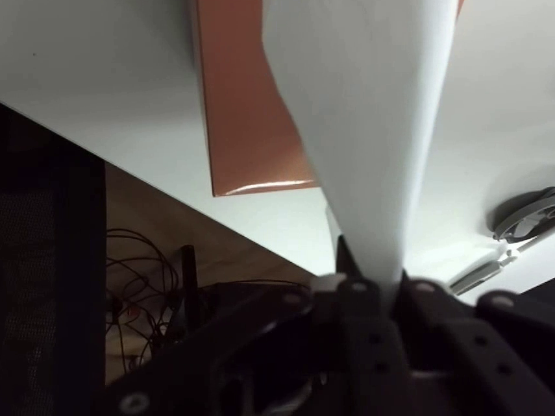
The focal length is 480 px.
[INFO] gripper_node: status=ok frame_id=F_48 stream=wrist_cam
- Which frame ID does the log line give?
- The log line gives the frame ID as F_48.
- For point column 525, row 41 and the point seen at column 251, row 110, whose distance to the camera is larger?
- Point column 525, row 41.
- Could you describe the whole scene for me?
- A dark gripper at the bottom of the view is pinching a soft white sheet that looks like tissue. Behind it, a shiny reddish-brown object with straight edges rests on a white table, and part of a grey and black device shows at the right. Past the table's edge, tangled thin cables lie in a darker area below.
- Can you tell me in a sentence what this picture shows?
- A dark gripper holds a thin white sheet, like a tissue, above a reddish-brown object on a white table.
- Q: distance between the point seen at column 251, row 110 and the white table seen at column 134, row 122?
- 177 mm.
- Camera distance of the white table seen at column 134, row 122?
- 373 mm.
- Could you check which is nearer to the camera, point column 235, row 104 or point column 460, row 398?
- Point column 460, row 398.
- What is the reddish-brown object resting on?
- A white table
